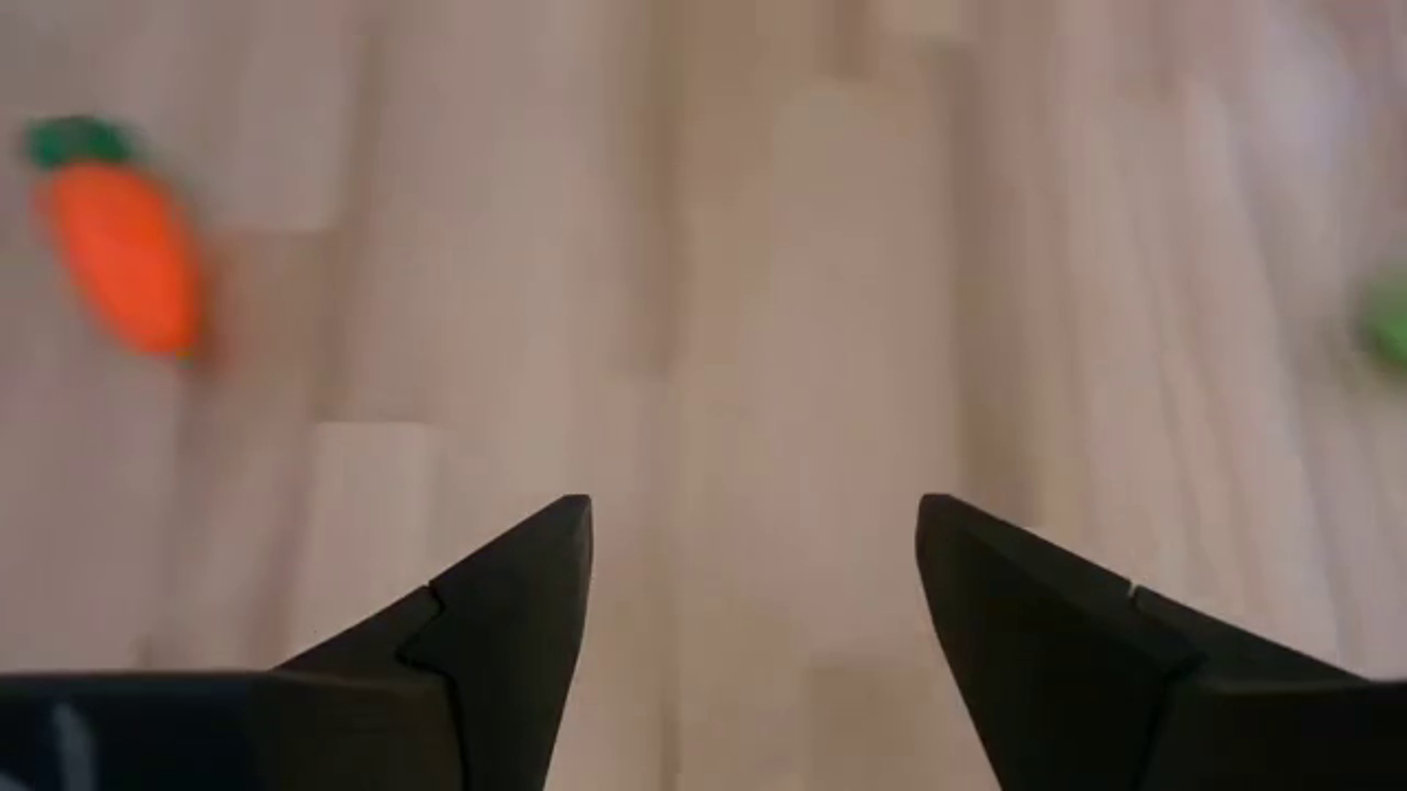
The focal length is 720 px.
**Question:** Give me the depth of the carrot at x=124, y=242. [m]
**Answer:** It's 0.241 m away.

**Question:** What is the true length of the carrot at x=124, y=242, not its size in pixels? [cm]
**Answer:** I make the carrot at x=124, y=242 about 8.8 cm.

